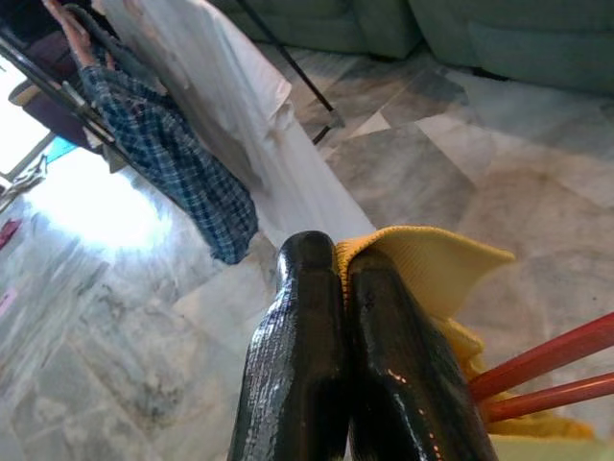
Distance from the point at 274,74 to the point at 239,233?
A) 26.3 cm B) 51.4 cm C) 100.1 cm
A
which of the point at 274,74 and the point at 429,195 does the camera see from farther away
A) the point at 429,195 B) the point at 274,74
A
what depth is the point at 247,141 at
A) 34.4 cm B) 61.7 cm
B
Is the point at 103,428 further back in the scene than the point at 239,233?
A) No B) Yes
B
Compute the depth of the point at 135,124 in camera coordinates.
A) 107.9 cm B) 49.4 cm
B
What distance is the point at 208,315 from the camera at?
A) 194.4 cm B) 112.9 cm
B
The point at 429,195 is how far from the point at 208,315?
A) 126.5 cm B) 21.8 cm C) 39.1 cm D) 70.4 cm
D
